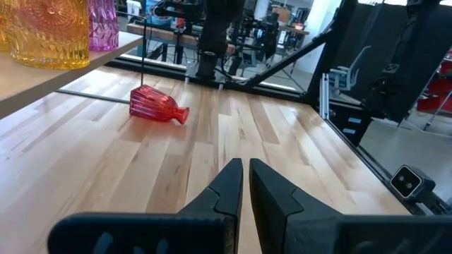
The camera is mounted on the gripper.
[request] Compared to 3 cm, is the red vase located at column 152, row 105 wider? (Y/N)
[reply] Y.
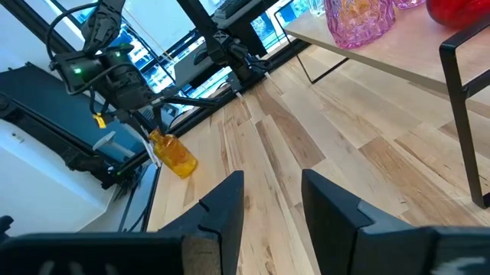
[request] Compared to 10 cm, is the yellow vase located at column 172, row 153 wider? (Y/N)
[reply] N.
